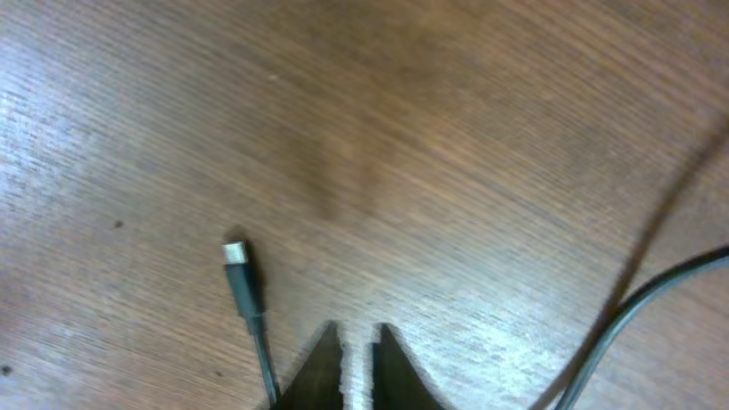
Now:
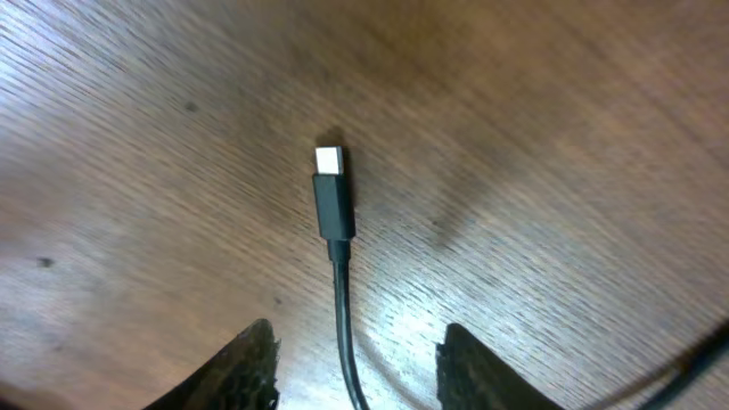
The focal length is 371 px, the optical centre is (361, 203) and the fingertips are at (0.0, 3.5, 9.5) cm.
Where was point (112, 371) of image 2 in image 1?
out of view
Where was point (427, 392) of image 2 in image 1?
out of view
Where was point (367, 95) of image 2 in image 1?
[255, 198]
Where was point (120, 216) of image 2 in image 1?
[70, 320]
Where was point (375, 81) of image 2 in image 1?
[259, 188]
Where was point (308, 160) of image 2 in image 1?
[219, 253]
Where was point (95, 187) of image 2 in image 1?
[45, 298]
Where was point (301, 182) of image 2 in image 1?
[217, 272]
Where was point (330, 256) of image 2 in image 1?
[249, 328]
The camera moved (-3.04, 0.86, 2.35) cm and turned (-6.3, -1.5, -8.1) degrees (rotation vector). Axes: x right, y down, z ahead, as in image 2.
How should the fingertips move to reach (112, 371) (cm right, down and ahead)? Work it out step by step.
In image 1: out of view, so can't triangulate
Estimated depth: about 15.2 cm
Right of the camera: about -10.3 cm
Down from the camera: about 7.0 cm
From the fingertips = (right, down, depth) - fingertips = (-10.3, 7.0, 15.2) - (0.0, 3.5, 9.5) = (-10.3, 3.5, 5.7) cm
Between the fingers? no
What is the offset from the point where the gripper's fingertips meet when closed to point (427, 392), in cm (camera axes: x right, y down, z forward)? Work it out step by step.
In image 1: out of view, so can't triangulate
Estimated depth: about 13.7 cm
Right of the camera = (x - centre x) * depth / focal length = (427 - 361) * 13.7 / 371 = 2.4 cm
Down from the camera = (y - centre y) * depth / focal length = (392 - 203) * 13.7 / 371 = 7.0 cm
From the fingertips = (right, down, depth) - fingertips = (2.4, 7.0, 13.7) - (0.0, 3.5, 9.5) = (2.4, 3.5, 4.2) cm
Between the fingers? no
